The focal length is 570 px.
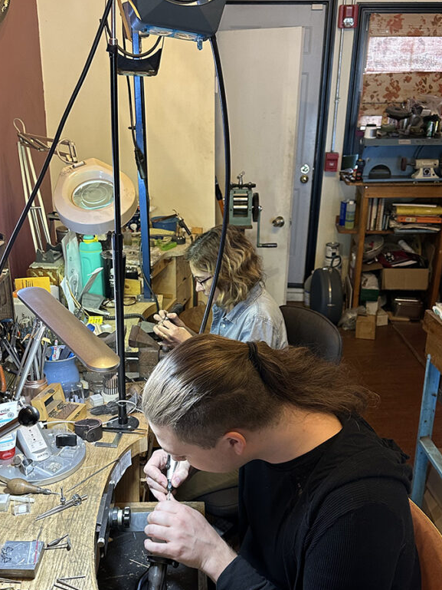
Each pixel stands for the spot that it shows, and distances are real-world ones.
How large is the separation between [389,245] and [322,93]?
4.17 ft

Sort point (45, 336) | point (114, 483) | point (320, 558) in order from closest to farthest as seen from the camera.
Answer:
point (320, 558) → point (114, 483) → point (45, 336)

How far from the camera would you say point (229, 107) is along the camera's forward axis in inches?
163

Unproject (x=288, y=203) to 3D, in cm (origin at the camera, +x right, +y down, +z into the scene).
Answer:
(47, -63, 402)

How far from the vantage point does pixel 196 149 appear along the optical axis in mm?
3502

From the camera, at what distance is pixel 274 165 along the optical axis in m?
4.07

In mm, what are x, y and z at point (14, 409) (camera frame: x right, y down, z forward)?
(-567, 313, 1553)

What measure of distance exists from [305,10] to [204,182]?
1.59m

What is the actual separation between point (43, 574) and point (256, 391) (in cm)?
61

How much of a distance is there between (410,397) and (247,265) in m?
1.83

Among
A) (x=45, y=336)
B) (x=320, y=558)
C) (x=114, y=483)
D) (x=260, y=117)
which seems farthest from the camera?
(x=260, y=117)

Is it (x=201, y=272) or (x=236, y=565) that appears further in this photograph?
(x=201, y=272)

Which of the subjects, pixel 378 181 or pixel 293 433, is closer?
pixel 293 433

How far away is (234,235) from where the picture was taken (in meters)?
2.08

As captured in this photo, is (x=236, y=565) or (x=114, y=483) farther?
(x=114, y=483)

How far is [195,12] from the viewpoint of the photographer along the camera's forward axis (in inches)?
43.0

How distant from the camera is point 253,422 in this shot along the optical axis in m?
1.05

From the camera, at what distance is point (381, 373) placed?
12.1 feet

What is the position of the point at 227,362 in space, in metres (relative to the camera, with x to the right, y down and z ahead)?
(0.01, 0.13, 1.06)

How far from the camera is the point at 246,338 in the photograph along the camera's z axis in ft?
6.71

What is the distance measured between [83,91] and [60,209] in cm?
140

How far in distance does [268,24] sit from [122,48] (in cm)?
291

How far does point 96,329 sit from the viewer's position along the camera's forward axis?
2213mm
